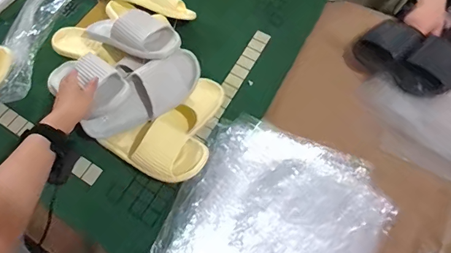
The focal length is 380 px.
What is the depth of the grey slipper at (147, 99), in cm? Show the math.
Edge pixels: (84, 131), (198, 62)
Actual size across the line of sight ≈ 28.3 cm
Apparent size = √((198 − 84)² + (131 − 62)²) = 133 px
Distance from the camera = focal length × actual size ÷ apparent size = 380 × 28.3 ÷ 133 = 80.9 cm
